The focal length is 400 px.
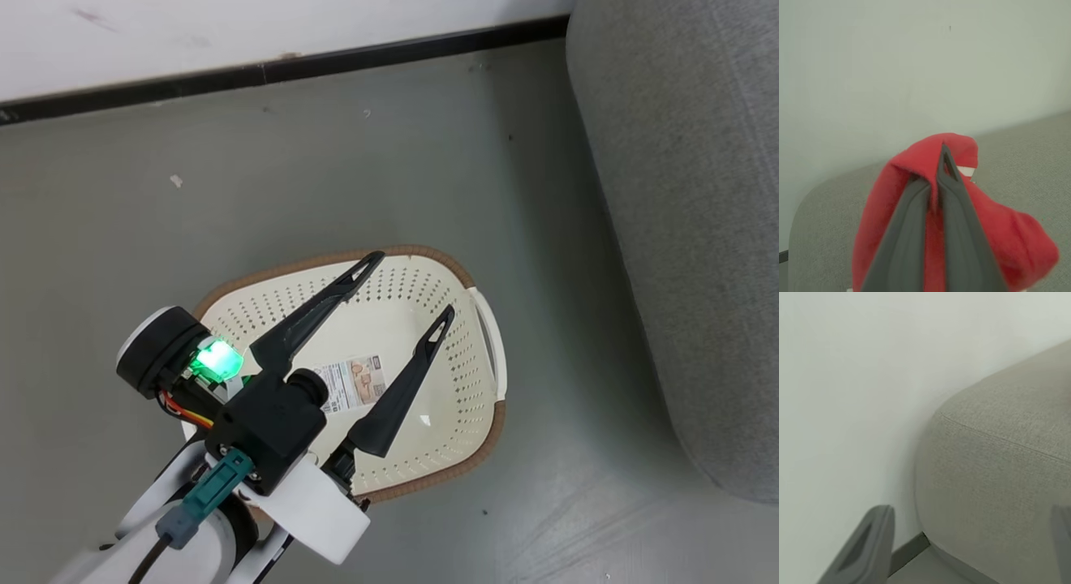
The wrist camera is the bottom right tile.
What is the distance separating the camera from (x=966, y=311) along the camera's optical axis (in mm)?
658

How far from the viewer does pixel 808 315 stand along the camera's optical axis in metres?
0.48

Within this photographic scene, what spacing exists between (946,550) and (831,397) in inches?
12.11

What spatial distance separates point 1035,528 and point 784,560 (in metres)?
0.35

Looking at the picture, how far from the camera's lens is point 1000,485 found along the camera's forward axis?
1.655 ft

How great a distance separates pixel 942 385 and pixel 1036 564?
0.33 m

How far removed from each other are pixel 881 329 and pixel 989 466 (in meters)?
0.23

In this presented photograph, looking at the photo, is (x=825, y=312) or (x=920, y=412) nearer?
(x=825, y=312)

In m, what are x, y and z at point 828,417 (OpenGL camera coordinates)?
(-0.124, 0.025, -0.544)

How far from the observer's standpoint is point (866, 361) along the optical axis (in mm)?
556

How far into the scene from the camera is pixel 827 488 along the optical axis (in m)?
0.58

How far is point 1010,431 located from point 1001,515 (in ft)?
0.37

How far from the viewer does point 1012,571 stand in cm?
53.5

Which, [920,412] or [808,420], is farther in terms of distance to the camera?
[920,412]

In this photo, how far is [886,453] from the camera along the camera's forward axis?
2.094ft

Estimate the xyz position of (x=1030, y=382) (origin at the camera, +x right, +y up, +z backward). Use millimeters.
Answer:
(158, 82, -585)

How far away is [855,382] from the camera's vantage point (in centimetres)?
55.5

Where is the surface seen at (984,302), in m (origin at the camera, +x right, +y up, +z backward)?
(0.102, 0.230, -0.681)

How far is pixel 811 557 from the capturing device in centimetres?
60.3

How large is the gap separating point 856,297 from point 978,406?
0.21 metres
